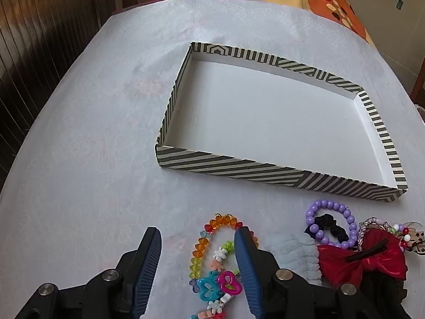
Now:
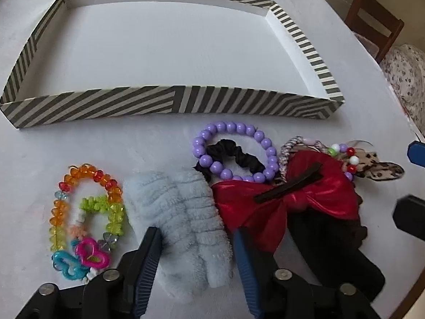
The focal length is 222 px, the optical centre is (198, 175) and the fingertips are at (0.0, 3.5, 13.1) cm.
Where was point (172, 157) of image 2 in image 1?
[291, 221]
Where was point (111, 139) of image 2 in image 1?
[248, 198]
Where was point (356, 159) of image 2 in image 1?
[408, 237]
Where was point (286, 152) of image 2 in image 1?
[364, 228]
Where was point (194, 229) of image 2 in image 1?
[308, 276]
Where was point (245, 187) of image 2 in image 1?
[335, 251]
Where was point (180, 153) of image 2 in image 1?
[297, 220]
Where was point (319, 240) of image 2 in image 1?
[377, 292]
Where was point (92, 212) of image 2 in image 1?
[229, 252]
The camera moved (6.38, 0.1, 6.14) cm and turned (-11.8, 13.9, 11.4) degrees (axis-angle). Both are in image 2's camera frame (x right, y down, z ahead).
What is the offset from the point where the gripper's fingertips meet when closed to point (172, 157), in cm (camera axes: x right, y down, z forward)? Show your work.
Same point in image 1: (291, 221)
Lens distortion: too large to triangulate
Depth ≈ 17.0 cm
Right of the camera = (x - centre x) * depth / focal length = (172 - 198) * 17.0 / 222 = -2.0 cm
Down from the camera = (y - centre y) * depth / focal length = (157 - 175) * 17.0 / 222 = -1.4 cm
Offset = (right, down, depth) - fingertips = (-2.0, -1.4, 17.0) - (0.0, 3.5, 13.1) = (-2.0, -4.9, 3.9) cm
Between the fingers? no
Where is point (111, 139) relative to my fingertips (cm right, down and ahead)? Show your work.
Same point in image 1: (248, 198)
Lens distortion: too large to triangulate
Depth ≈ 16.5 cm
Right of the camera ≈ -6.8 cm
Down from the camera ≈ -2.9 cm
Offset = (right, down, depth) - fingertips = (-6.8, -2.9, 16.5) - (0.0, 3.5, 13.1) = (-6.8, -6.4, 3.4) cm
Between the fingers? no
